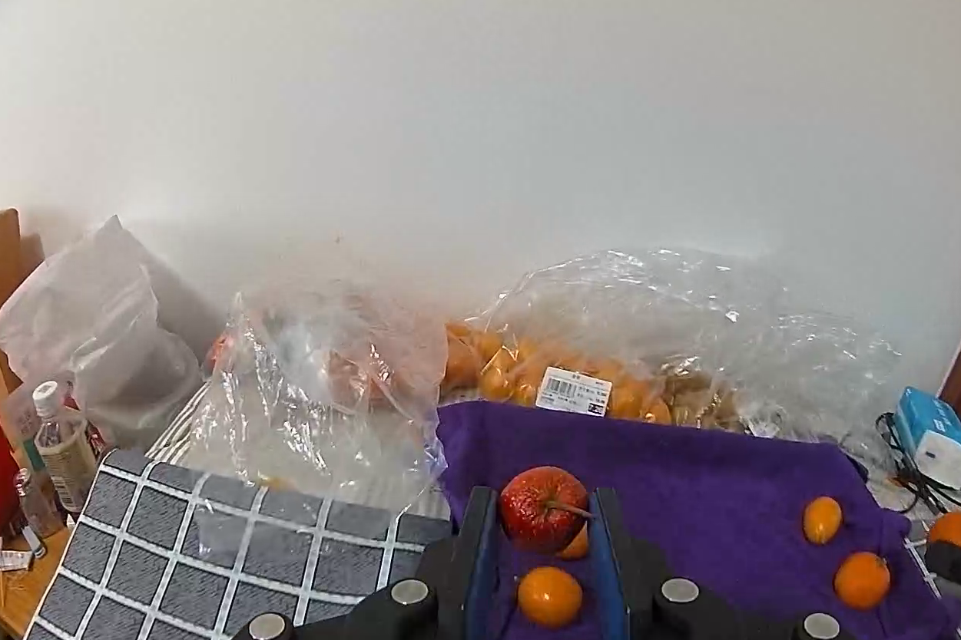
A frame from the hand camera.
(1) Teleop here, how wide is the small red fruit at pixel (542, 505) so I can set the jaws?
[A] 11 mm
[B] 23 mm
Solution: [B]
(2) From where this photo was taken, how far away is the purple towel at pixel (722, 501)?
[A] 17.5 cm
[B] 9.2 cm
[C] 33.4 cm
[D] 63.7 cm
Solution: [C]
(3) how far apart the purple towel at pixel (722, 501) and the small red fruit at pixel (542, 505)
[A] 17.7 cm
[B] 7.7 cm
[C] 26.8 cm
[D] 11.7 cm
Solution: [C]
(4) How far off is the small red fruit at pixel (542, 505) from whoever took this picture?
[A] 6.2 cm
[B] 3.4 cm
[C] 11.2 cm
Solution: [C]
